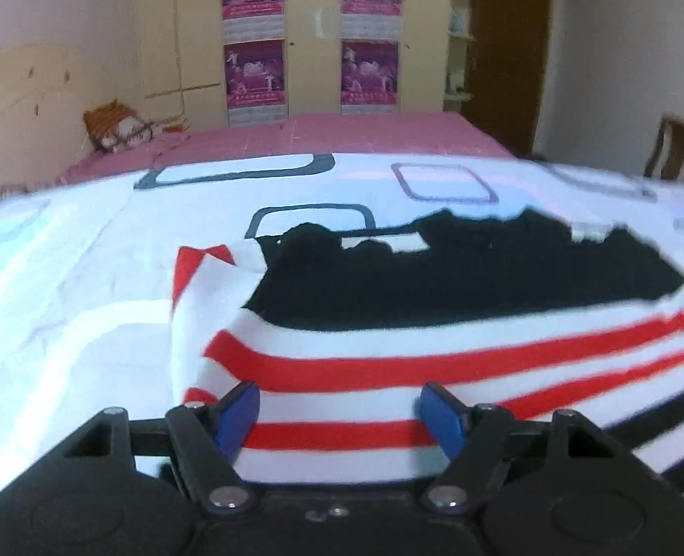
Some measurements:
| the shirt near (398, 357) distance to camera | 17 cm. |
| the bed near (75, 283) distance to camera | 23 cm. |
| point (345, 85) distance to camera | 217 cm. |
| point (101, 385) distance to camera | 16 cm. |
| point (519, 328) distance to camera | 19 cm. |
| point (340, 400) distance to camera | 15 cm. |
